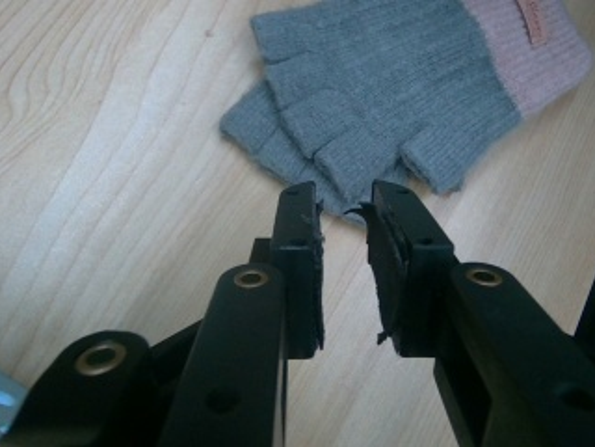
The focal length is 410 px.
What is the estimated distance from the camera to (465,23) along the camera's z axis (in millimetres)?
221

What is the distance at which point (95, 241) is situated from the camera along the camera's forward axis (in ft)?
0.568

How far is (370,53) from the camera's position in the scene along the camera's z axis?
0.672ft

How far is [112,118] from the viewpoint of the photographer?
0.187m

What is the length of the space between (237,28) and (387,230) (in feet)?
0.526

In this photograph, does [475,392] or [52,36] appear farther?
[52,36]

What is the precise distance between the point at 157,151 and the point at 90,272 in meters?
0.059

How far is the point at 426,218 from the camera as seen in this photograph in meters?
0.090

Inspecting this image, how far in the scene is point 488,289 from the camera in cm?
6.9

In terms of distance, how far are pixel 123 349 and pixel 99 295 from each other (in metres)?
0.120

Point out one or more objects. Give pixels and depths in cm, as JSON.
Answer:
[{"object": "glove", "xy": [387, 84], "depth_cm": 20.3}]

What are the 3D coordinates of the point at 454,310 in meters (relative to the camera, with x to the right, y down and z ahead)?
(0.028, 0.016, 0.072)

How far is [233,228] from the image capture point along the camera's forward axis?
182 mm

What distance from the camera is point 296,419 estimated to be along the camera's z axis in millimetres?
167

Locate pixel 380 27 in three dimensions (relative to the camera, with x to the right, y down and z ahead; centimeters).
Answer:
(4.3, -10.2, 20.8)

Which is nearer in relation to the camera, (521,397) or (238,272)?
(521,397)

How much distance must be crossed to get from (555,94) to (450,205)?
10.1cm

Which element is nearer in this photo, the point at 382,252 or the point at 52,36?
the point at 382,252
